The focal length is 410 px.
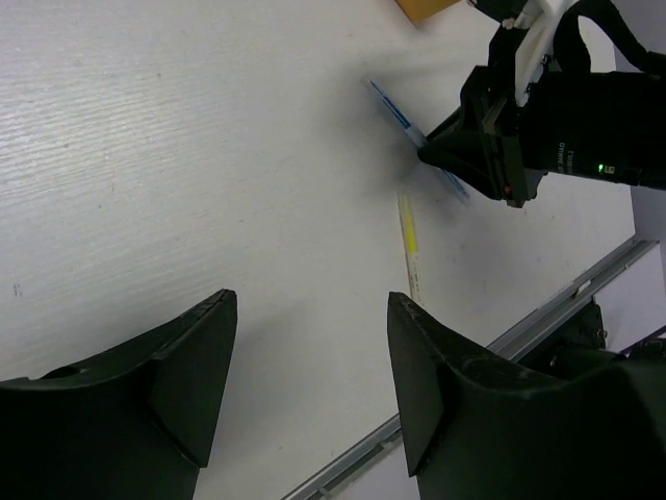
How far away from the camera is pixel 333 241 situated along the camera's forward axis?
0.300 m

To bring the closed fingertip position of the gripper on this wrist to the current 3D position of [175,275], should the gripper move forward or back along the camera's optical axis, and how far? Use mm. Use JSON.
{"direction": "forward", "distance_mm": 94}

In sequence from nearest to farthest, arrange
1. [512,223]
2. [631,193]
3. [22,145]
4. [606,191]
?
[22,145] → [512,223] → [606,191] → [631,193]

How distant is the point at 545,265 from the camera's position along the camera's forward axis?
1.457ft

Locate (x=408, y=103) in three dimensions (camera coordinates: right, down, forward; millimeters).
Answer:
(67, -122, 330)

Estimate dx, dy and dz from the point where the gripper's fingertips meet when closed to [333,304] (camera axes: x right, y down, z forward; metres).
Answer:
(0.012, 0.021, 0.154)

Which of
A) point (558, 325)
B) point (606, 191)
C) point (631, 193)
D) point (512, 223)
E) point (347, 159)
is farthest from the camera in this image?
point (631, 193)

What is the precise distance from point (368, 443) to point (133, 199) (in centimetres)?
25.4

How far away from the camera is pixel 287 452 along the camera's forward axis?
0.291m

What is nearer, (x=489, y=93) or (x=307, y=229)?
(x=489, y=93)

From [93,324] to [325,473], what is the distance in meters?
0.201

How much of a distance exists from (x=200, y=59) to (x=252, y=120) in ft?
0.150

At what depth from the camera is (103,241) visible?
0.223 m

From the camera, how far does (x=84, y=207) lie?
0.217 meters

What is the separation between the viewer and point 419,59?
334mm

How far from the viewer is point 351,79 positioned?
30.1 centimetres

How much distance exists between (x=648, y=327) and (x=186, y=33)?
2.257 feet

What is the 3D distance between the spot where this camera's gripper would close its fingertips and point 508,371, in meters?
0.083

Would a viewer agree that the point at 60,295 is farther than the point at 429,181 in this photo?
No

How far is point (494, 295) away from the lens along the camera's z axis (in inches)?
15.79

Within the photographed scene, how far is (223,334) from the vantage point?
131mm

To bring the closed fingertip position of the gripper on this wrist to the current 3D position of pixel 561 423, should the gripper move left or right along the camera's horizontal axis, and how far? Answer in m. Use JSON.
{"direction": "right", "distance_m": 0.031}

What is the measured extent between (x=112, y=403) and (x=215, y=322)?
0.190ft

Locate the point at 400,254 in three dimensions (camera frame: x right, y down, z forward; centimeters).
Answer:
(6.1, 0.1, 33.4)

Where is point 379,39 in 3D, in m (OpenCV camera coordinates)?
(0.042, -0.165, 0.312)

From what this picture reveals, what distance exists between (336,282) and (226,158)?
11.7cm
